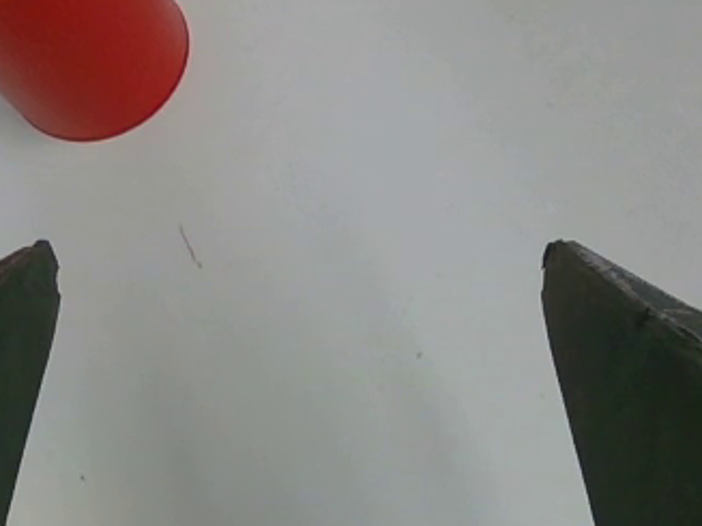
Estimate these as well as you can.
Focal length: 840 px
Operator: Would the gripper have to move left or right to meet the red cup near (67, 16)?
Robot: left
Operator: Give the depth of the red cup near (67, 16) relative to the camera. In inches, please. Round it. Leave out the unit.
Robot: 14
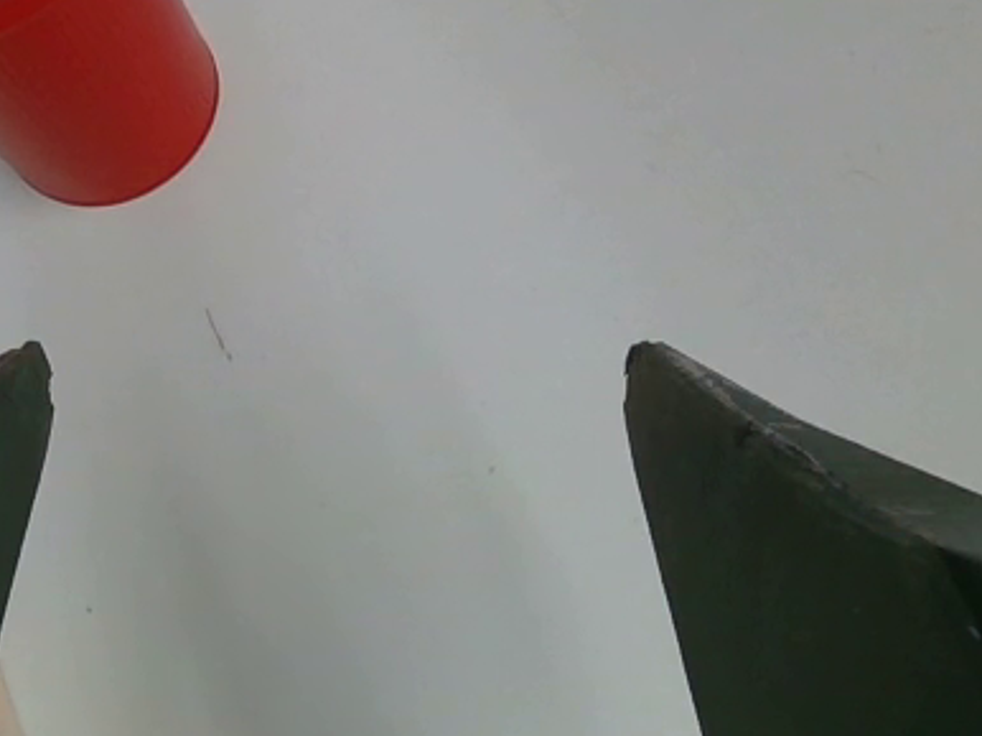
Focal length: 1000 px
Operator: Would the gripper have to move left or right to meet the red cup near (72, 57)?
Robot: left
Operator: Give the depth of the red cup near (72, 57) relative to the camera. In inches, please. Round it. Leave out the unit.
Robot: 14
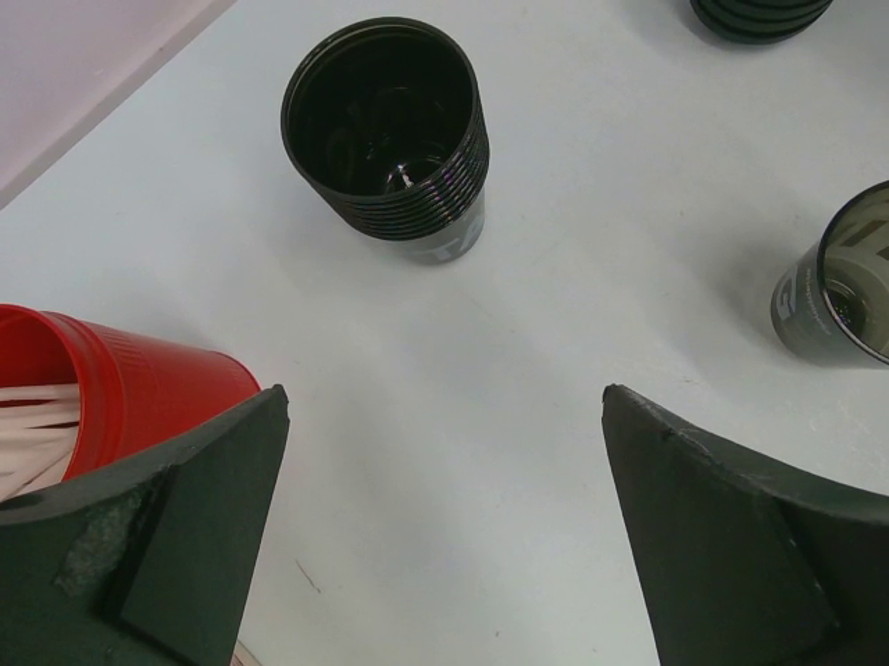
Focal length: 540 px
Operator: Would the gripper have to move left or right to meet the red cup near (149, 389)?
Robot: left
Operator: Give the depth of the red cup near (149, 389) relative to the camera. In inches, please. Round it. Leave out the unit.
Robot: 10
